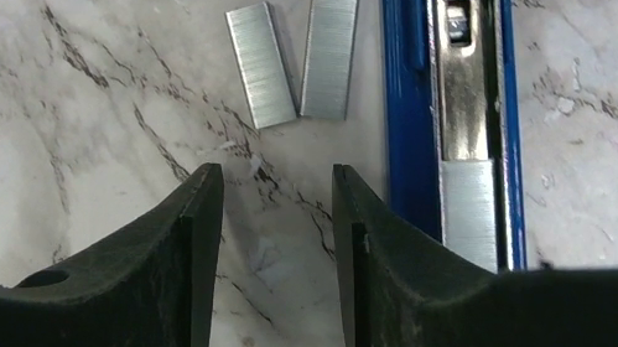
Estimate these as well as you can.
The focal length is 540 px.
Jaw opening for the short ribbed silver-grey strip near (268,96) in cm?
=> 1.2
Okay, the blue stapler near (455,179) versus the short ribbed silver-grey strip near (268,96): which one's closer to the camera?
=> blue stapler
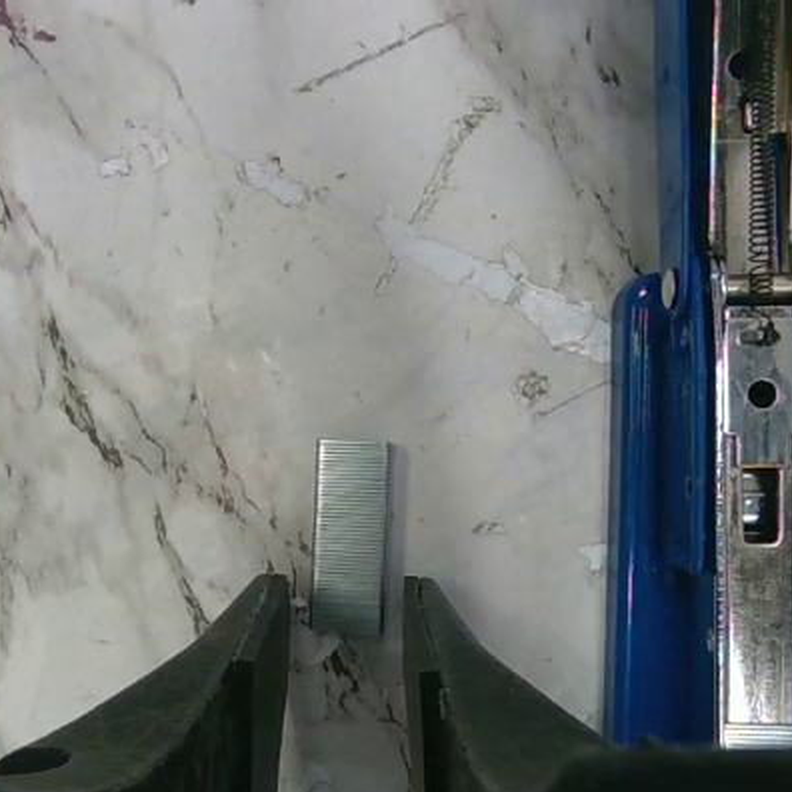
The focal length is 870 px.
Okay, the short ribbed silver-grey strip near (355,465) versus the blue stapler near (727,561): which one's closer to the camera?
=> blue stapler
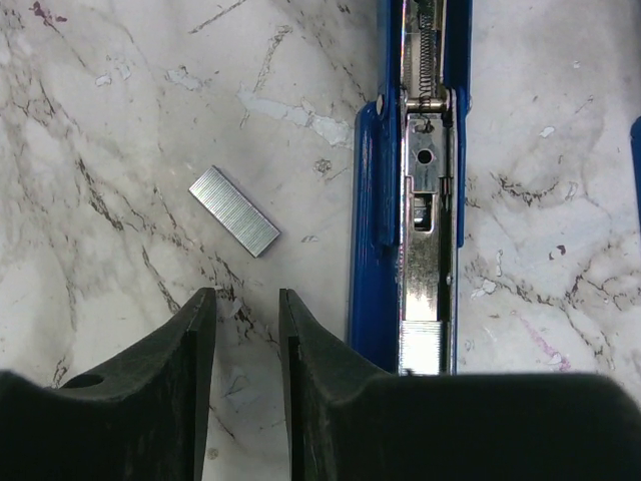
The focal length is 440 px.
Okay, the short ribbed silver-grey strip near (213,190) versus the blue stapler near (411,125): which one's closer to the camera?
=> blue stapler
